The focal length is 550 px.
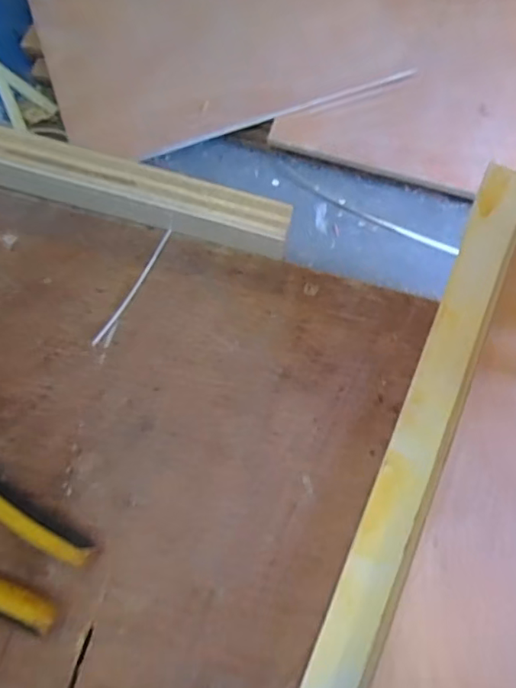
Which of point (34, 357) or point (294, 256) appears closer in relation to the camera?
point (34, 357)

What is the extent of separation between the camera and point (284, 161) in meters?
1.147

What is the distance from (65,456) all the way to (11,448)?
30mm

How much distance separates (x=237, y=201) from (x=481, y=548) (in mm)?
211

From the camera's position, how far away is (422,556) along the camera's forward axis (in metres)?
0.265

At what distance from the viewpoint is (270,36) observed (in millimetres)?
1166

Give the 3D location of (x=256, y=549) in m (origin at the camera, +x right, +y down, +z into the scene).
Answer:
(-0.001, 0.105, 0.281)

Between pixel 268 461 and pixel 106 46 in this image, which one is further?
pixel 106 46

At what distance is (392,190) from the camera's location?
3.738ft

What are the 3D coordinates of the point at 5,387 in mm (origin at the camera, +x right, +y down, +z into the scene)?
(-139, 24, 304)

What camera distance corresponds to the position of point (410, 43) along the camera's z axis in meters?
1.147

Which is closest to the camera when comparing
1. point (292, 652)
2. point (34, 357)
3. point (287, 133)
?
point (292, 652)

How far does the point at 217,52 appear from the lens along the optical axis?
118.5cm

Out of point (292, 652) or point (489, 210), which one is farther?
point (489, 210)

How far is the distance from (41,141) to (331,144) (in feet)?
2.999

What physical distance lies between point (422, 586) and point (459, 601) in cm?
1.7

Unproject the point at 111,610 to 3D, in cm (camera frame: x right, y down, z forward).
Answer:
(-7.3, 13.3, 27.5)

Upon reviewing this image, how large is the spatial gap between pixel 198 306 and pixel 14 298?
0.347 ft

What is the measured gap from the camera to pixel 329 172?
114.1cm

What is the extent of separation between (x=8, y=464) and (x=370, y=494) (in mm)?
193

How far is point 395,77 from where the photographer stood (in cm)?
113.1

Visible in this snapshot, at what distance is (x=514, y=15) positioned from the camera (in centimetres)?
119.7

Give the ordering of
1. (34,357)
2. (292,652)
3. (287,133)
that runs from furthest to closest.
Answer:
(287,133), (34,357), (292,652)
